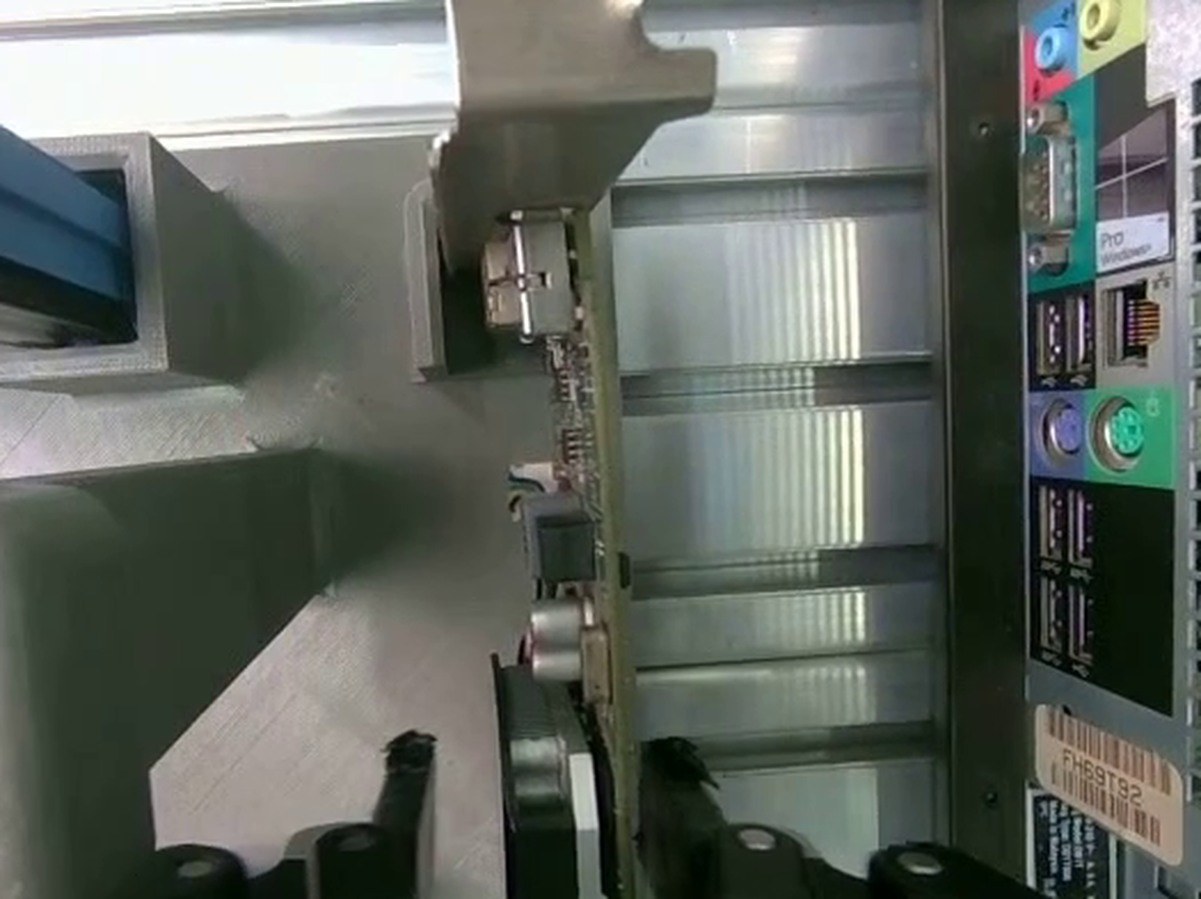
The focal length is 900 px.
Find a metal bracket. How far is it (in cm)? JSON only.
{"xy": [566, 85], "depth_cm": 6.4}
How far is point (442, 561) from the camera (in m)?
0.19
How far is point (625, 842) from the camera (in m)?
0.12
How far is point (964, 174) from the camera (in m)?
0.17
